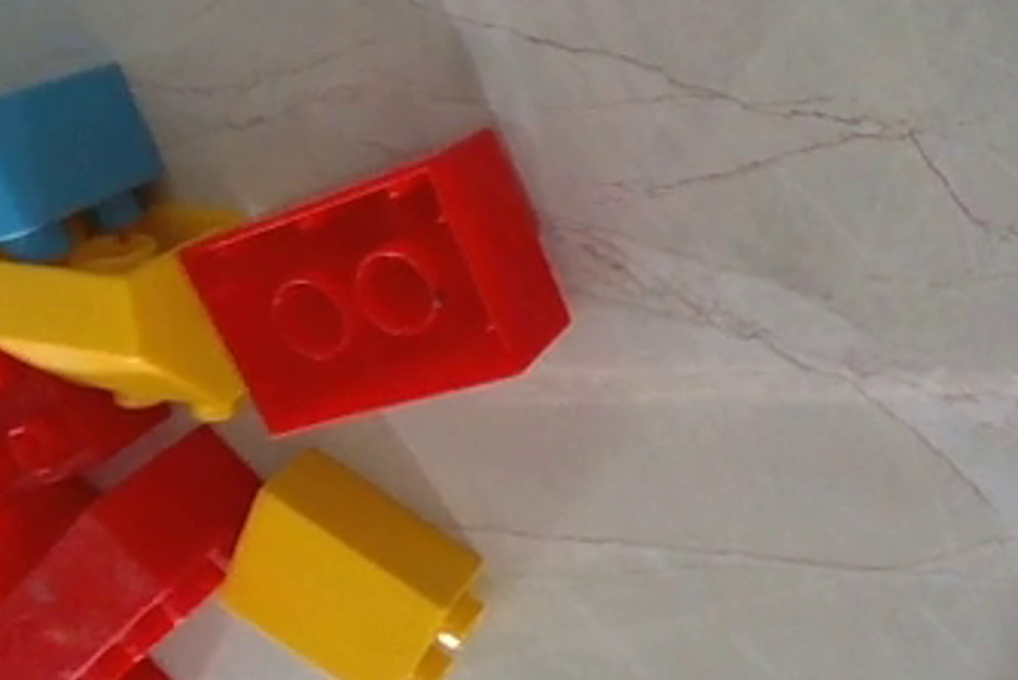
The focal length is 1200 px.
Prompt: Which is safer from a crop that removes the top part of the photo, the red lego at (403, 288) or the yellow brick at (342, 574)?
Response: the yellow brick

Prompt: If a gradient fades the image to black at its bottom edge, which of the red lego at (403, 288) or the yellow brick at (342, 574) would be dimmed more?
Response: the yellow brick

